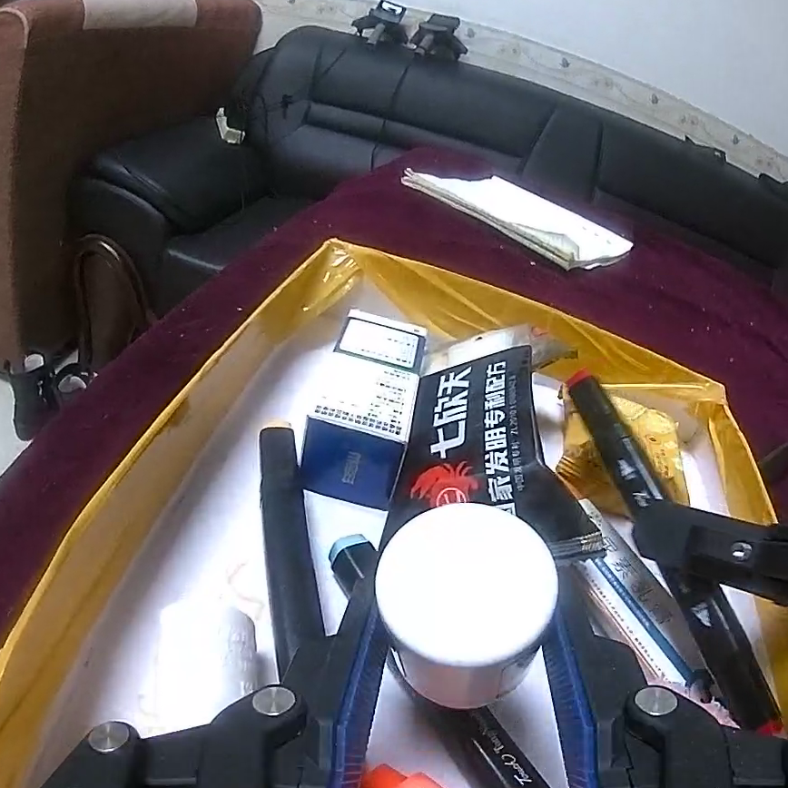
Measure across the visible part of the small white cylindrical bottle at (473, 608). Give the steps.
Real size: about 3.4 cm
Opposite edges: (380, 562), (540, 642)
Size in the image = sqrt((540 - 380)^2 + (642 - 562)^2) = 179 px
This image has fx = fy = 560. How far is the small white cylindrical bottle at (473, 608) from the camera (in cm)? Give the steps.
Depth = focal length * real size / size in the image = 560 * 3.4 / 179 = 10.6 cm
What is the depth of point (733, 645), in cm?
14.1
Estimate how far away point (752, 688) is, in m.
0.134
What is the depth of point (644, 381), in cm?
28.0
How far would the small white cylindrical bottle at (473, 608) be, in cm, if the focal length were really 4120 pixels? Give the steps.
Depth = focal length * real size / size in the image = 4120 * 3.4 / 179 = 78.3 cm
